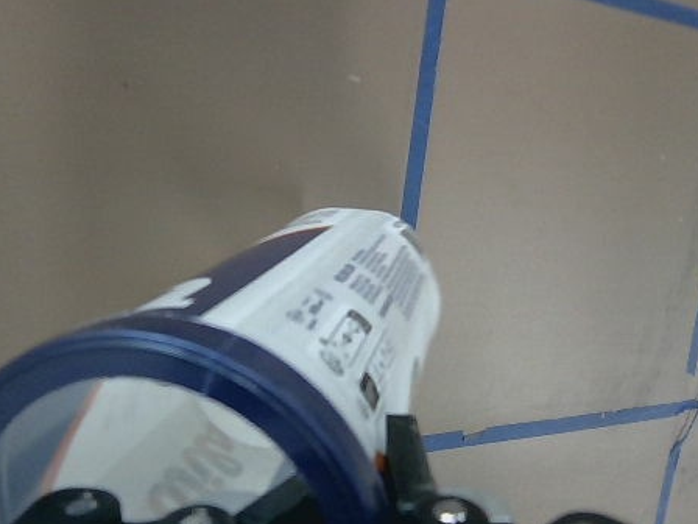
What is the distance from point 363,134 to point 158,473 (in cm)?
19.6

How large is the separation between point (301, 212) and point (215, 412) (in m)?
0.143

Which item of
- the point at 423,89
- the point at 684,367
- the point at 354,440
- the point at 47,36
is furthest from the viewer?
the point at 684,367

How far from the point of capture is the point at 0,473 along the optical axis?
13.8 cm

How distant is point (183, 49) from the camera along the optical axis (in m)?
0.280

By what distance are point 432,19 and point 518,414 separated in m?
0.219

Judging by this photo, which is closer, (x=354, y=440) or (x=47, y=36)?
(x=354, y=440)

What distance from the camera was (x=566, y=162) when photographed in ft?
1.294

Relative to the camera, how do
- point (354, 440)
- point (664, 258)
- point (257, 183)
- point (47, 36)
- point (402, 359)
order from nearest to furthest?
point (354, 440), point (402, 359), point (47, 36), point (257, 183), point (664, 258)

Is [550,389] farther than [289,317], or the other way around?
[550,389]

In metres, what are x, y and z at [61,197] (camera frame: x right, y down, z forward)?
(-0.107, -0.024, 0.268)

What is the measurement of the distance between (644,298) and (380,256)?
0.291 m

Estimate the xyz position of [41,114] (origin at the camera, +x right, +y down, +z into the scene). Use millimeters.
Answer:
(-111, -53, 259)

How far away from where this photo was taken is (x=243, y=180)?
11.94 inches

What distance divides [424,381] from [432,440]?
1.35 inches

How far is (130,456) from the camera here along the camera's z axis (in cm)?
17.0

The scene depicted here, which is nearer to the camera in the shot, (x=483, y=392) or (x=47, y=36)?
(x=47, y=36)

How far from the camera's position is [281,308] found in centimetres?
14.6

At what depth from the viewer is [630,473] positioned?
479mm

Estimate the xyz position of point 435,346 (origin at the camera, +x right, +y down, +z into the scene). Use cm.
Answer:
(4.4, 4.4, 37.4)

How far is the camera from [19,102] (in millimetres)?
255

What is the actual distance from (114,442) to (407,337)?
0.080 meters

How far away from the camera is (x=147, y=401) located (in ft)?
0.592
